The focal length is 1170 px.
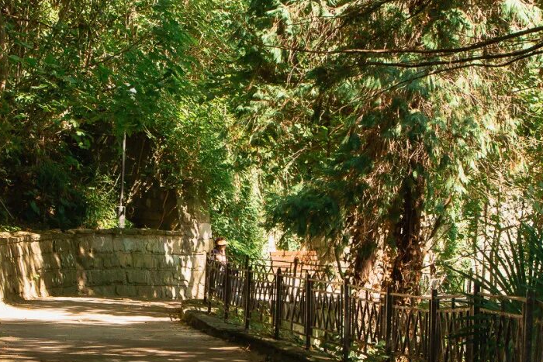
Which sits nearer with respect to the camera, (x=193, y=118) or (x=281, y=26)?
(x=281, y=26)

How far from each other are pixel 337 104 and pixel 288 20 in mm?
1743

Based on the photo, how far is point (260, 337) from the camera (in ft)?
56.9

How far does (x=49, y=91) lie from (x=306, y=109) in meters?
6.13

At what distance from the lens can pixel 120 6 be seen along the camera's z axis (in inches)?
936

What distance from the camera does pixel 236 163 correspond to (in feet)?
96.0

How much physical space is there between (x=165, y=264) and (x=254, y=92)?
12619 mm

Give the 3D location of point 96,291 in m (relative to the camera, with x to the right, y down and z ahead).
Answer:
(-4.51, 2.85, 29.88)

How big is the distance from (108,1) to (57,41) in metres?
1.40

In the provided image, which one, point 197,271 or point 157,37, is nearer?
point 157,37

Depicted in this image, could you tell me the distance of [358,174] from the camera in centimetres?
1842

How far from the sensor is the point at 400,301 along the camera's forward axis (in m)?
12.9

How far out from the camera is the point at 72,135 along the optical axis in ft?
94.5

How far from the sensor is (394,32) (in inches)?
601

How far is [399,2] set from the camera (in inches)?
615

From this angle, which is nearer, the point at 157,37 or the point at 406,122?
the point at 406,122

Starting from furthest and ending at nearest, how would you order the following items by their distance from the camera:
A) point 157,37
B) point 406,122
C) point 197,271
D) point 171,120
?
point 197,271 > point 171,120 > point 157,37 > point 406,122

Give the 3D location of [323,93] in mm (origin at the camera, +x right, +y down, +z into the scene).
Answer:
(738, -1248, 16723)

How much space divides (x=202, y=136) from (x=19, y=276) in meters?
6.13

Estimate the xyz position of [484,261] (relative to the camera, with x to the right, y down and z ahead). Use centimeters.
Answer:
(203, 77, 1139)

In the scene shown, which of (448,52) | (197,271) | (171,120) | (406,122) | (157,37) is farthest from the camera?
(197,271)

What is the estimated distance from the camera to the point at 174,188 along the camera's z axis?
31.7 m

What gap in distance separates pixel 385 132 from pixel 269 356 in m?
4.15
